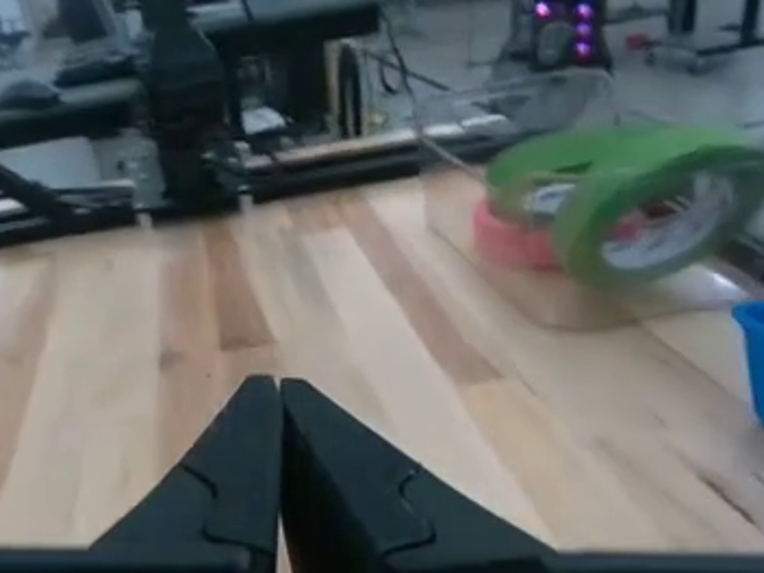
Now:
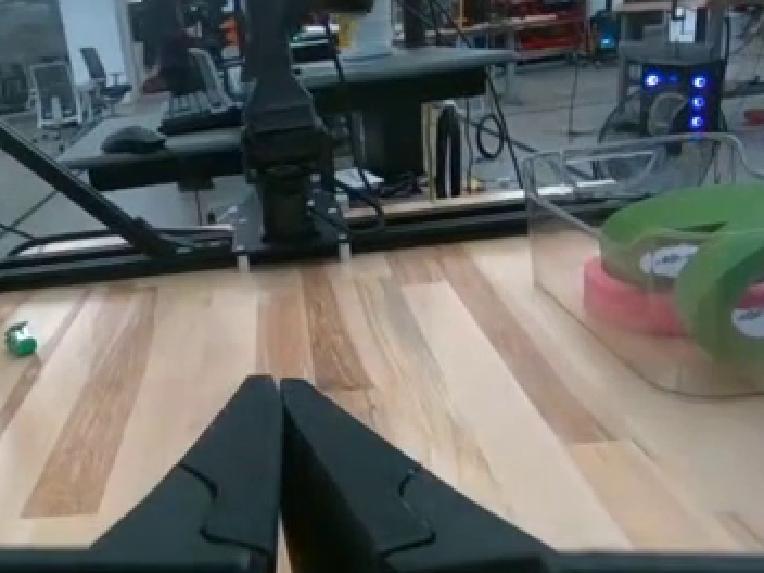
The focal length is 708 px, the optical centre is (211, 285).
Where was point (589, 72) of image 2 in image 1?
[484, 3]
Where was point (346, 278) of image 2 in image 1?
[247, 231]
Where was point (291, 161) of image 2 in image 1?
[188, 112]
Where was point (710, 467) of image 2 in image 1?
[586, 398]
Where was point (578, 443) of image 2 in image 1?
[468, 385]
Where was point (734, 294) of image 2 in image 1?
[604, 229]
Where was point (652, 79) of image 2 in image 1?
[541, 8]
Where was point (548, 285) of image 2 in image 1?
[439, 226]
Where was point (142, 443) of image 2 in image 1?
[45, 420]
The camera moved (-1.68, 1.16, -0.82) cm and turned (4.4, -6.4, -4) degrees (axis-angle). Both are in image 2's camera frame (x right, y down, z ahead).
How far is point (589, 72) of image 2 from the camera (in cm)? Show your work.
Same point in image 1: (484, 3)
Lens distortion: small
Without the rotation = (484, 3) rotated by (-4.4, 6.4, 4) degrees = (588, 74)
Shift in y = 74 − 72 = 2 px, too small to triangulate
Depth ≈ 484.8 cm
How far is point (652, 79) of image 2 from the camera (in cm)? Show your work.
Same point in image 1: (541, 8)
Lens distortion: small
Without the rotation = (541, 8) rotated by (-4.4, 6.4, 4) degrees = (650, 81)
Shift in x = 650 − 652 = -2 px, too small to triangulate
Depth ≈ 452.2 cm
